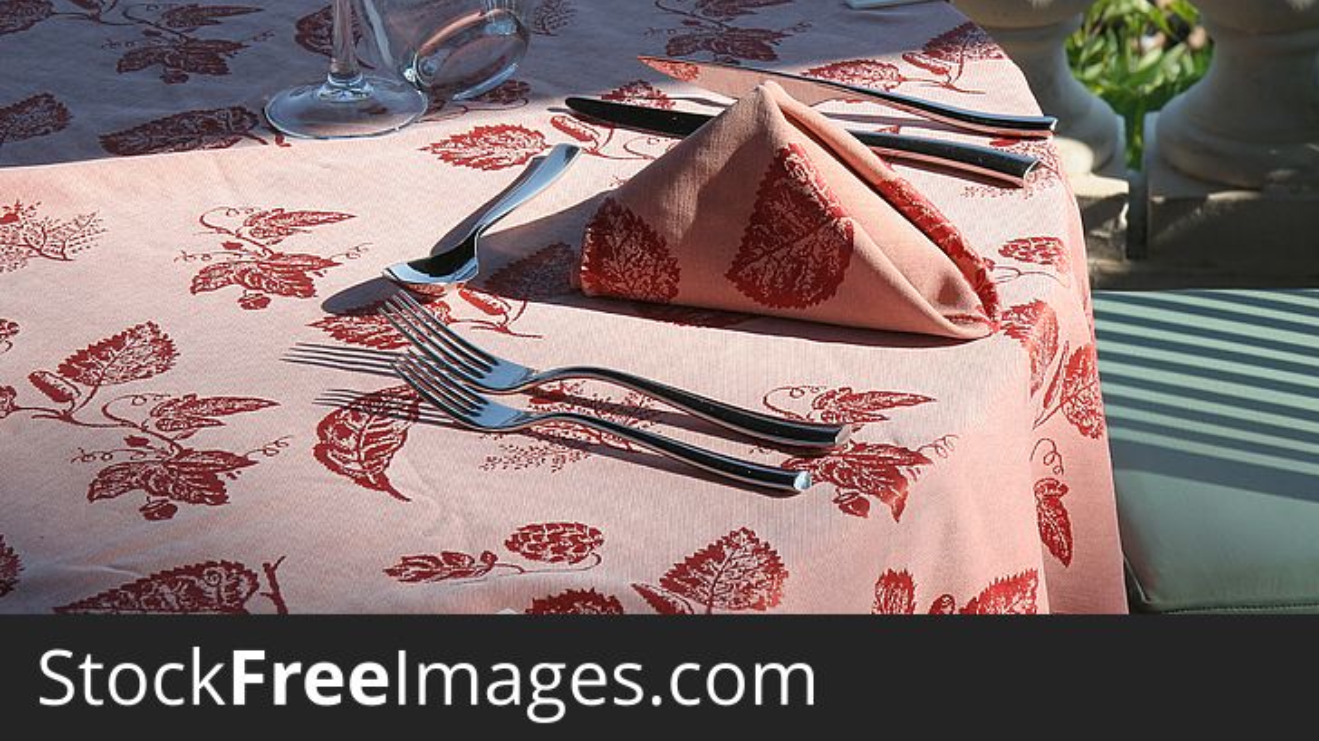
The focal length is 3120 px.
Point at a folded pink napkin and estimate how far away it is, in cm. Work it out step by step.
Pixel: (787, 229)
Edge pixels: (606, 200), (982, 265)
Size in the image = √((982 − 606)² + (265 − 200)²) = 382 px
True size ≈ 15.8 cm
Distance from the camera = focal length × true size ÷ size in the image = 3120 × 15.8 ÷ 382 = 129.0 cm
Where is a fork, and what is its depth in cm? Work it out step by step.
Pixel: (531, 379)
Edge pixels: (383, 317), (843, 441)
Size in the image = √((843 − 383)² + (441 − 317)²) = 476 px
True size ≈ 18.9 cm
Distance from the camera = focal length × true size ÷ size in the image = 3120 × 18.9 ÷ 476 = 123.9 cm
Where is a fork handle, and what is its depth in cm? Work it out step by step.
Pixel: (711, 410)
Edge pixels: (544, 370), (841, 442)
Size in the image = √((841 − 544)² + (442 − 370)²) = 306 px
True size ≈ 11.8 cm
Distance from the camera = focal length × true size ÷ size in the image = 3120 × 11.8 ÷ 306 = 120.3 cm
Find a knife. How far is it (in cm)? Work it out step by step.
Pixel: (877, 142)
Edge pixels: (566, 105), (1037, 163)
Size in the image = √((1037 − 566)² + (163 − 105)²) = 475 px
True size ≈ 21.5 cm
Distance from the camera = focal length × true size ÷ size in the image = 3120 × 21.5 ÷ 475 = 141.2 cm
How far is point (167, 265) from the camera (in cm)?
131.8
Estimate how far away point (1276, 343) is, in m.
1.757
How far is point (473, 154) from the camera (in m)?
1.423
